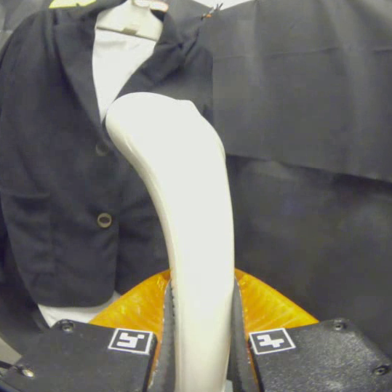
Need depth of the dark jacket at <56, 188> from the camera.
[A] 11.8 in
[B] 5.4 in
A
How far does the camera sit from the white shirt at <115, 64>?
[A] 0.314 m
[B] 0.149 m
A
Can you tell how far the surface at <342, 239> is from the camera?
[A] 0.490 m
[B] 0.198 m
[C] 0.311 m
A
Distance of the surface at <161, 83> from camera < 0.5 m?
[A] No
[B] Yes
B
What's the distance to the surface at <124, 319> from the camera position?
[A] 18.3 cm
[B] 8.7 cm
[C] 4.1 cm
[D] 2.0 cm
B
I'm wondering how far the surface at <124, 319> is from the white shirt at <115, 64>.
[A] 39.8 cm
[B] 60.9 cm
A
